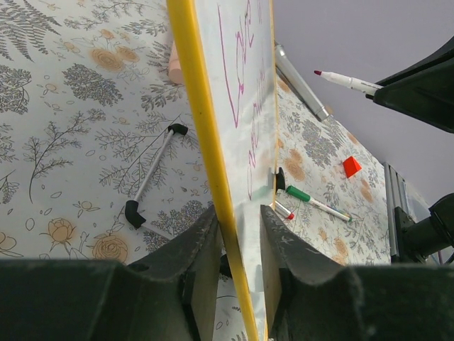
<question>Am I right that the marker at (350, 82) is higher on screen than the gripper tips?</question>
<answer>yes</answer>
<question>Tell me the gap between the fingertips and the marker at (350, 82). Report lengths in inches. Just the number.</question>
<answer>7.8</answer>
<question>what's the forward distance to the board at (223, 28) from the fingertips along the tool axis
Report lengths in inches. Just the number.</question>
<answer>1.0</answer>
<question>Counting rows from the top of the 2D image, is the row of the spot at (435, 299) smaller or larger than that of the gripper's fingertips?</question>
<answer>larger</answer>
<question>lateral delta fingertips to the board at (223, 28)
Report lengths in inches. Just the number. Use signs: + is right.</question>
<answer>-0.2</answer>
